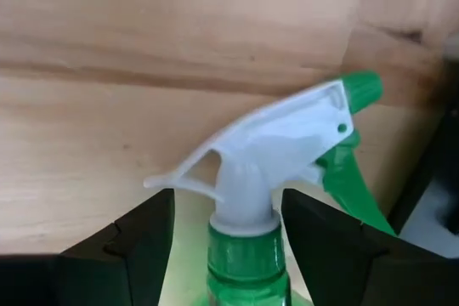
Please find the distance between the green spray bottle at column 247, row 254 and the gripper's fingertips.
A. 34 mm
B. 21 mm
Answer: B. 21 mm
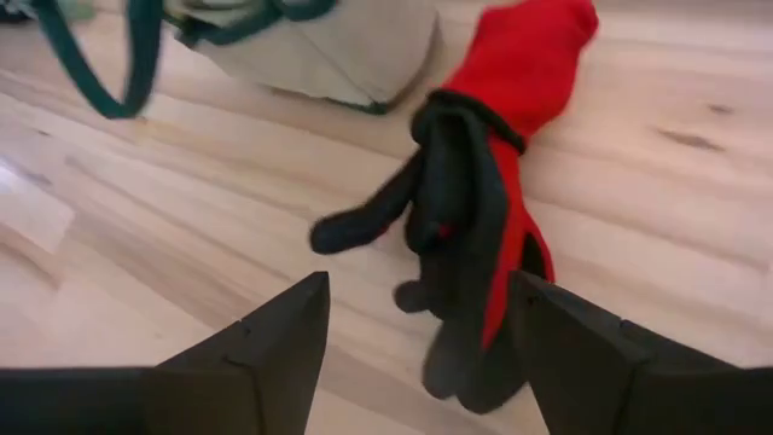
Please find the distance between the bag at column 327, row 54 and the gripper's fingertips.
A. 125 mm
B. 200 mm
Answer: A. 125 mm
